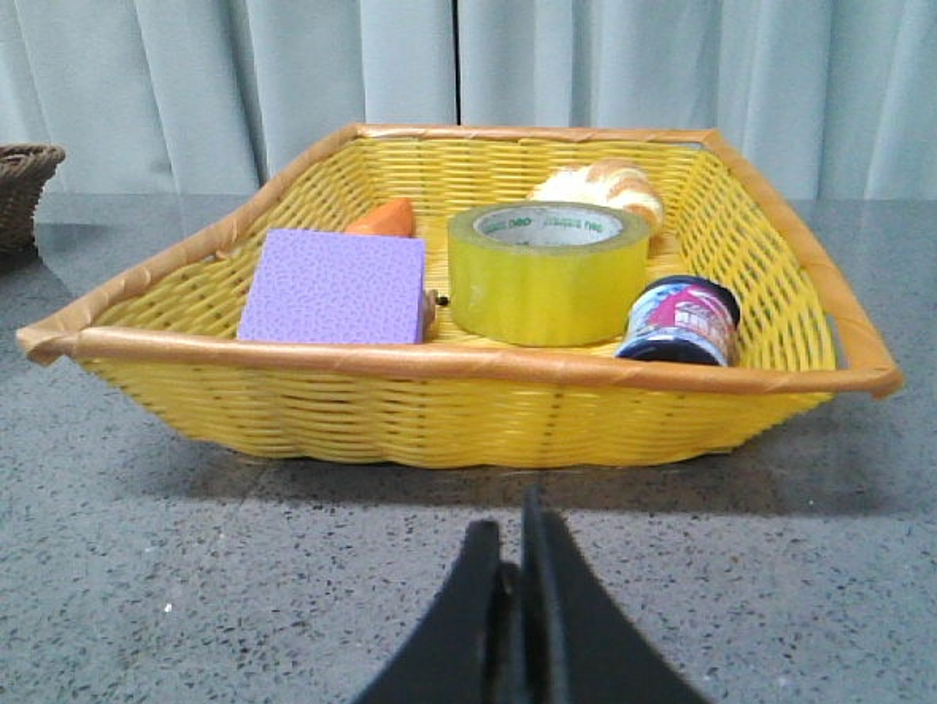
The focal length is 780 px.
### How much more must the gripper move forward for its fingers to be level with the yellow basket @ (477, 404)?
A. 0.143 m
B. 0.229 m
A

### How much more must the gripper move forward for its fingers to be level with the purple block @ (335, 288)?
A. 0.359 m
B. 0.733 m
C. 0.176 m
C

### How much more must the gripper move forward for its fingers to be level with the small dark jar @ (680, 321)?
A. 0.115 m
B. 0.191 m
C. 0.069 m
B

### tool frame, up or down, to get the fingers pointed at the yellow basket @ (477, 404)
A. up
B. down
B

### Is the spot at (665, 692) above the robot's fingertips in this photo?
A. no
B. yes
A

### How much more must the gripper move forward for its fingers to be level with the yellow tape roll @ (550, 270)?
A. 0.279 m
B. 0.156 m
A

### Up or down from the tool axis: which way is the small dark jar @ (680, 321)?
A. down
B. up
A

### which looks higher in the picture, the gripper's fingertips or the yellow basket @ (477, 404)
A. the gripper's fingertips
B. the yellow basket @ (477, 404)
B

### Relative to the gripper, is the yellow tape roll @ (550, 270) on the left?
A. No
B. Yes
A

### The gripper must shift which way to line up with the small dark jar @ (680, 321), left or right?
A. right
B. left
A

